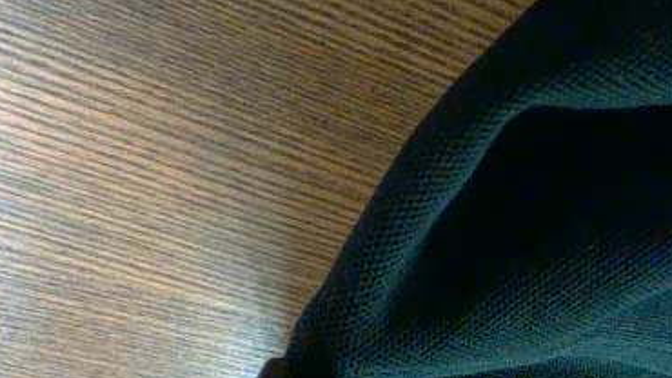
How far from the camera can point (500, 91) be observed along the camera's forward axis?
0.112m

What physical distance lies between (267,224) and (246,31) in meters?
0.044

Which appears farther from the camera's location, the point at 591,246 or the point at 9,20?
the point at 591,246

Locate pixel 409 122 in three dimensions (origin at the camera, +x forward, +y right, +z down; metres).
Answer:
(0.123, 0.015, -0.014)

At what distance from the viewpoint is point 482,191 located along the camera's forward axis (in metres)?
0.125

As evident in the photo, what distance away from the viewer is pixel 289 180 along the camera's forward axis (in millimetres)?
127

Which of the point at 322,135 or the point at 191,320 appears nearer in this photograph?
the point at 322,135

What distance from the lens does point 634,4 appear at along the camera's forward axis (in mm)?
107

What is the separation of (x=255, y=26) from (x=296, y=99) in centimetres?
1.7

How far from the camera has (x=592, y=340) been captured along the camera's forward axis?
148 millimetres

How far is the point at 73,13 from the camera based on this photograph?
10.4 centimetres

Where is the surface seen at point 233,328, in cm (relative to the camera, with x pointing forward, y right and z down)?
(14.7, -2.6, 3.5)

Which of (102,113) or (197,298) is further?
(197,298)

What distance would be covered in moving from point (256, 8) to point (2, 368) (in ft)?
0.375

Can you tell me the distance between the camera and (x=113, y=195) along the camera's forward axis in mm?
125

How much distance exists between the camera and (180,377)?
15.5 cm

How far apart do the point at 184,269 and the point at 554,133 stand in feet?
0.285

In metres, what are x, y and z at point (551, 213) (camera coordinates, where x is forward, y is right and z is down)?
(0.126, 0.045, 0.005)

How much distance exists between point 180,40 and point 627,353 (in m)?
0.132

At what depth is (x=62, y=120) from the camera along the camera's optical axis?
0.115m

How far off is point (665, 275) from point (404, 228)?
0.200ft
